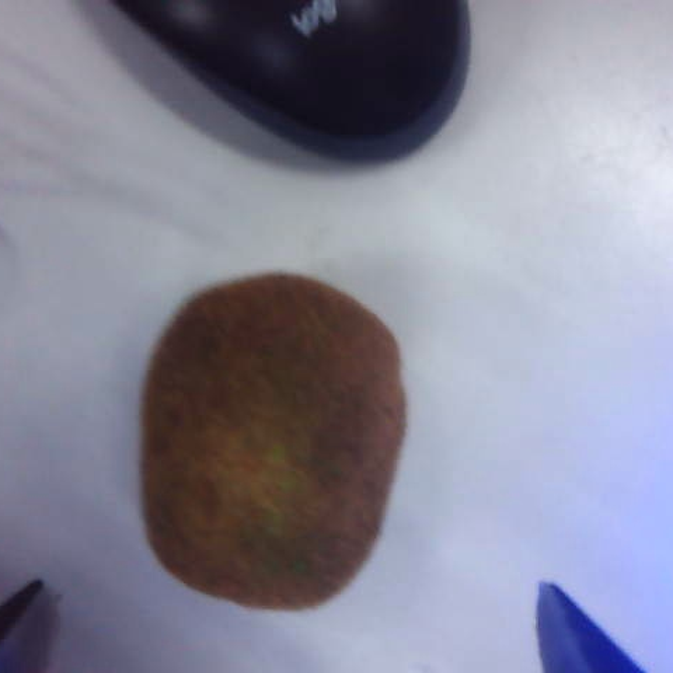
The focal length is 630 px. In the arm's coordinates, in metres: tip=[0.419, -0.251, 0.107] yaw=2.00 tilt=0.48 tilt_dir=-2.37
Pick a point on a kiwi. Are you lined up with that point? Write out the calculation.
Kiwi: at (272, 439)
Spot straight below the gripper: (325, 533)
Error right in the image ~ -0.009 m
Error up in the image ~ 0.018 m
Image right, in the arm's axes = (cos(yaw), sin(yaw)) = (cos(2.00), sin(2.00)) = (-0.416, 0.909)
Image up, in the arm's axes = (-sin(yaw), cos(yaw)) = (-0.909, -0.416)
Move = error right * image right + error up * image up = -0.009 * (-0.416, 0.909) + 0.018 * (-0.909, -0.416) = (-0.013, -0.016) m
New position = tip + move = (0.419, -0.251) + (-0.013, -0.016) = (0.406, -0.267) m
Distance to move = sqrt((-0.013)**2 + (-0.016)**2) = 0.021 m
Lined up (within 0.02 m)? 0.021 >= 0.02, so no
